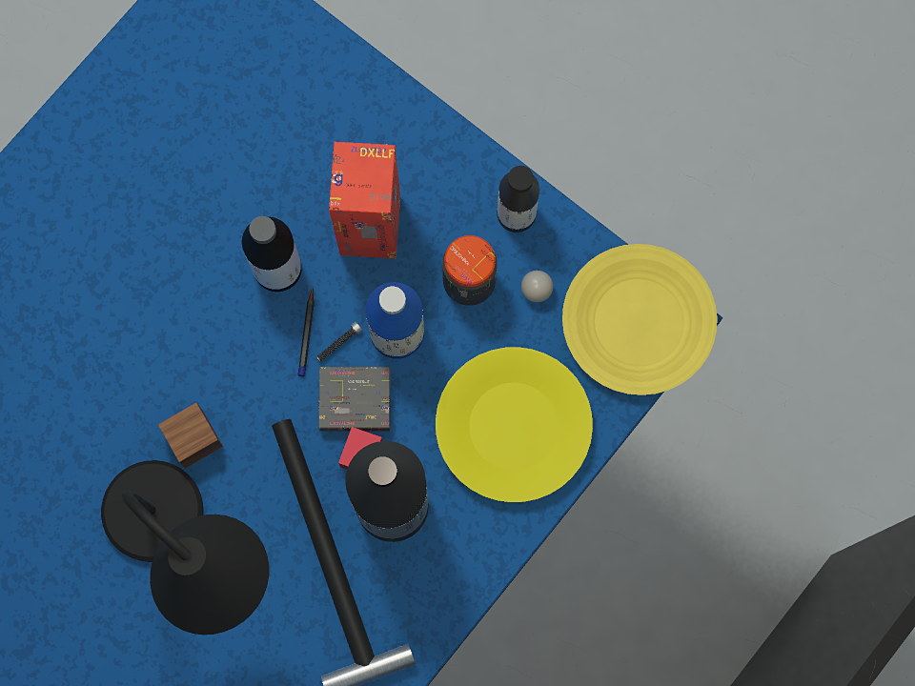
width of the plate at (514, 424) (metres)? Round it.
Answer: Approx. 0.2 m
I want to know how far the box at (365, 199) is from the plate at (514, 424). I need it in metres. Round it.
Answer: Approx. 0.4 m
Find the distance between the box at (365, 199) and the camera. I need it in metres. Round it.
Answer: Approx. 2.1 m
